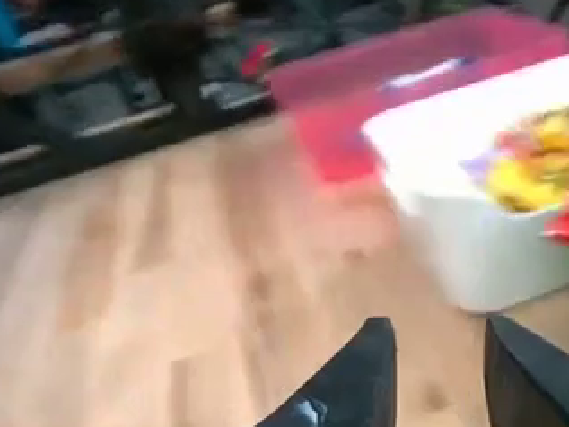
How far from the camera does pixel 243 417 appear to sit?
33.1 centimetres

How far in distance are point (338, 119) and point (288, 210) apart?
0.099 metres

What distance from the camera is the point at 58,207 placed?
0.727m

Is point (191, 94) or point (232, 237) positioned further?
point (191, 94)

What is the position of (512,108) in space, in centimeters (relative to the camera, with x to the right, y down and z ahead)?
(16.0, -7.5, 39.3)

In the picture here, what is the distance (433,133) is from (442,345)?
5.81 inches

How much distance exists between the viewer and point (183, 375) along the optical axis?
387 millimetres

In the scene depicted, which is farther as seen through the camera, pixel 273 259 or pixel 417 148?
pixel 273 259

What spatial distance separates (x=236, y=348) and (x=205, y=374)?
27 mm

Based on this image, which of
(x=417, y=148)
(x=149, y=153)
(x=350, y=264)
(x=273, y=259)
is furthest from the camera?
(x=149, y=153)

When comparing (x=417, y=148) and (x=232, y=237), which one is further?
(x=232, y=237)

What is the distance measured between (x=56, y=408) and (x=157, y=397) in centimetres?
7.0

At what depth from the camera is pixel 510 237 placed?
284mm

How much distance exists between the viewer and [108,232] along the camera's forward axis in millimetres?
627

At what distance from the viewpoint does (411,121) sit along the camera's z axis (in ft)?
1.296

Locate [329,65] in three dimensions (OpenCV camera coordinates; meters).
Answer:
(0.044, -0.136, 0.548)

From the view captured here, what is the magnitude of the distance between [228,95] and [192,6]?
19.4 cm

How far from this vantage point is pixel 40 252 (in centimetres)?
63.0

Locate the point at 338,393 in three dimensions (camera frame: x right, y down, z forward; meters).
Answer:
(0.007, 0.022, 0.071)

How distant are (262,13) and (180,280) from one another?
26.3cm

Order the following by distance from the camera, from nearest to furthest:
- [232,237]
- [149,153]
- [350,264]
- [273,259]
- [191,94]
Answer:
1. [350,264]
2. [273,259]
3. [232,237]
4. [191,94]
5. [149,153]

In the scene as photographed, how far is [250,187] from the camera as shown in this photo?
2.046 feet

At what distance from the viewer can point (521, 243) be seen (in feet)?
0.937
